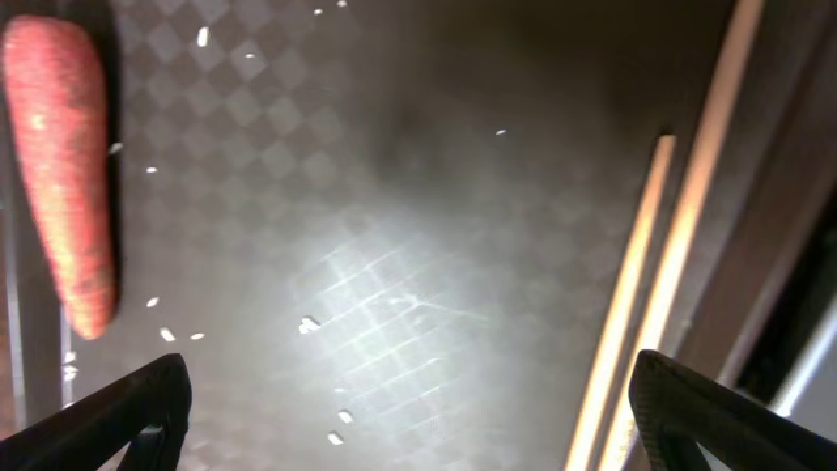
Input: how far do I still have to push forward to be even with the carrot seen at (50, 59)
Output: Roughly 89mm
Input: Is the carrot on the gripper's right or left side?
Output: Left
Input: Up or down in my own frame, to aim at the carrot?
Output: Up
